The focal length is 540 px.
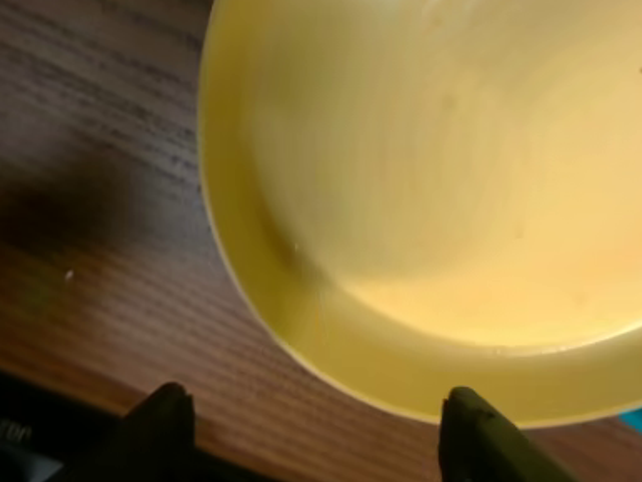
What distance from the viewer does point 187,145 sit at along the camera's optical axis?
0.500 ft

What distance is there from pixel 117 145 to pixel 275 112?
1.90 inches

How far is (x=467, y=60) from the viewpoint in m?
0.134

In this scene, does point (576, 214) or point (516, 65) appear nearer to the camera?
point (516, 65)

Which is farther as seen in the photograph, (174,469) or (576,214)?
(576,214)

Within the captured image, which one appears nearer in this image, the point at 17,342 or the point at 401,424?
the point at 17,342

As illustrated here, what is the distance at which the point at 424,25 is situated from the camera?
0.129m

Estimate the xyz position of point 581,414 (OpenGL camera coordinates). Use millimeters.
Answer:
(82, -54, -172)

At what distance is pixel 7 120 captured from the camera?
0.479 feet

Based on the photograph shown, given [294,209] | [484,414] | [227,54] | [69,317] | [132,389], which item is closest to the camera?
[484,414]

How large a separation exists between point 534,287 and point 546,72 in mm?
69

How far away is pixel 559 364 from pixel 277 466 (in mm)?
137

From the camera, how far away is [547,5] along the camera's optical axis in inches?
5.02

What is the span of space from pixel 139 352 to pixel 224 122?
0.109 metres

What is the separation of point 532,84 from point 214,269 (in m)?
0.111

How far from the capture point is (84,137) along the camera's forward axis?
150 millimetres

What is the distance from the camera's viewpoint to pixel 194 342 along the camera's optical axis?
202mm

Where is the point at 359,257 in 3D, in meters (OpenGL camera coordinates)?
(0.012, -0.005, -0.165)

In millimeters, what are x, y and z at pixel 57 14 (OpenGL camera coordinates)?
(-65, 56, -129)

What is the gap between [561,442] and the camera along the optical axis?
244 millimetres

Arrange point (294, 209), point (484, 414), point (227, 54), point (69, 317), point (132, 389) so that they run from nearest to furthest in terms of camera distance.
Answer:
point (484, 414) → point (227, 54) → point (294, 209) → point (69, 317) → point (132, 389)

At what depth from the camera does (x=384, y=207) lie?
0.514 feet

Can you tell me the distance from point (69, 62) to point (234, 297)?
0.090 meters
